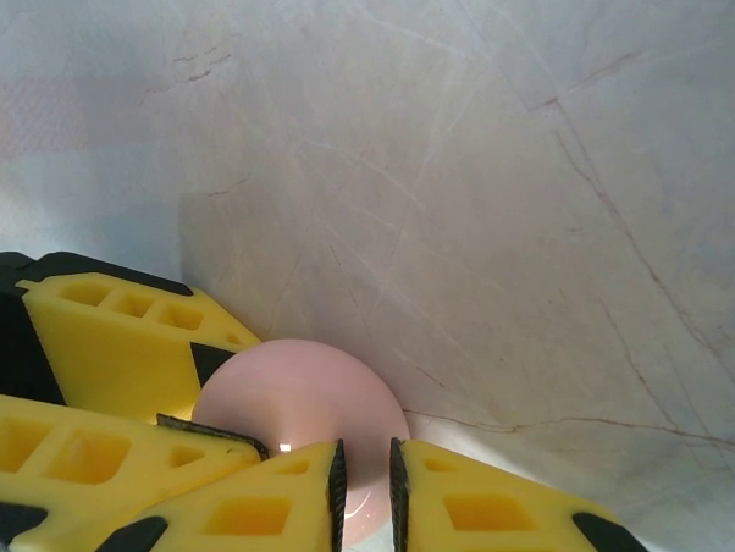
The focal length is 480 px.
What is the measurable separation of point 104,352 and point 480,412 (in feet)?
0.28

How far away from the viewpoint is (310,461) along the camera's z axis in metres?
0.08

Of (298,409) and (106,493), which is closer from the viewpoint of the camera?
(106,493)

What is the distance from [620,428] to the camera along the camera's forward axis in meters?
0.08

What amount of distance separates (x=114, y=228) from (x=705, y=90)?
0.16 metres

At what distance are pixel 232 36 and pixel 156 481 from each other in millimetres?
88

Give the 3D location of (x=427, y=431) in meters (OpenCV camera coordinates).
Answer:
(0.013, 0.034, 0.104)

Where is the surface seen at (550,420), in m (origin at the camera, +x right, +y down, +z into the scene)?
(0.033, 0.026, 0.086)

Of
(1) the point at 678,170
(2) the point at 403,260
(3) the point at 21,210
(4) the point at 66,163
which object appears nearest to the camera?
(1) the point at 678,170

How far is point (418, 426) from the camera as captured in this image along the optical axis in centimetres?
10.5

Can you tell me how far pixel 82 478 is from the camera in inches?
3.13

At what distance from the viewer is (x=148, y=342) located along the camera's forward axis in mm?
111

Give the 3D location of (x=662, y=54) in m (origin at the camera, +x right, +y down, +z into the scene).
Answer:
(0.037, -0.028, 0.062)

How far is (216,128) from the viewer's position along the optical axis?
11.3cm

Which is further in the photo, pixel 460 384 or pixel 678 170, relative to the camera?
pixel 460 384

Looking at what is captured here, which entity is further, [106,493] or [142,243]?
[142,243]

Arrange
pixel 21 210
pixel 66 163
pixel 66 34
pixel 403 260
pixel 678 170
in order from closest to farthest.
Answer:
1. pixel 678 170
2. pixel 403 260
3. pixel 66 34
4. pixel 66 163
5. pixel 21 210

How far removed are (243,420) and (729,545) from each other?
0.09m

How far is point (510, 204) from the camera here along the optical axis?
0.08m

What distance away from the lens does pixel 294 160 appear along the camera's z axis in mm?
102

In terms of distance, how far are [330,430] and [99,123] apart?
4.56 inches

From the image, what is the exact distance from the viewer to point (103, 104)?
138mm

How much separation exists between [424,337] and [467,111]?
0.04 m
